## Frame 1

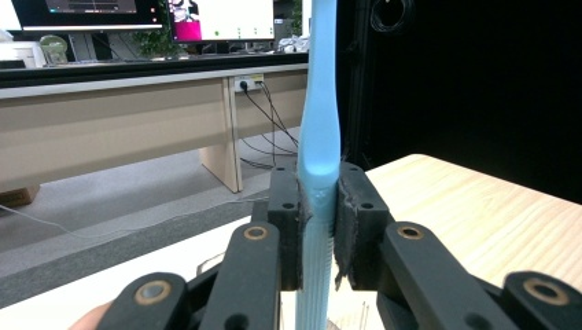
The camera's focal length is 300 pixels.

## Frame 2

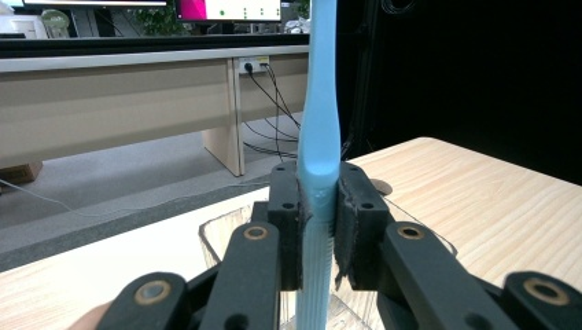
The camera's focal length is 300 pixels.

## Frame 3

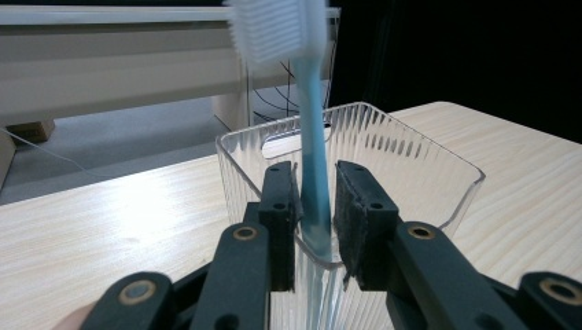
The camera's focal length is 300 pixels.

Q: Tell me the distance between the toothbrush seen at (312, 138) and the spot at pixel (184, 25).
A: around 1.414 metres
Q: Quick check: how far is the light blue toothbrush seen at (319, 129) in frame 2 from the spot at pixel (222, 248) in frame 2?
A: around 0.106 metres
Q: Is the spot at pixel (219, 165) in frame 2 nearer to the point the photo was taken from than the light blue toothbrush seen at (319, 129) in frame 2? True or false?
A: false
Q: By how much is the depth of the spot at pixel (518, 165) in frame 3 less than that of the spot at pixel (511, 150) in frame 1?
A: 0.574 metres
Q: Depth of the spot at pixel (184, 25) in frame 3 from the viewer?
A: around 1.284 metres
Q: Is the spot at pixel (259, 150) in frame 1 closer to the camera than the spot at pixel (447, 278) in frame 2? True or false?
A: false
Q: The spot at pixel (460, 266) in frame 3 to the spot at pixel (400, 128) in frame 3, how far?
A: around 0.133 metres
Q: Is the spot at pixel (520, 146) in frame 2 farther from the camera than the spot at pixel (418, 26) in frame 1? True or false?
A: false
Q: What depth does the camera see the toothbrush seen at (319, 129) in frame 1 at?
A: around 0.088 metres
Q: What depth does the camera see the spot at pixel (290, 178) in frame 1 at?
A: around 0.097 metres
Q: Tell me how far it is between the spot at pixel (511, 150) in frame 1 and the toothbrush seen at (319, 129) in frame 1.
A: around 1.104 metres
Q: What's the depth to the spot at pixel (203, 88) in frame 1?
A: around 1.436 metres
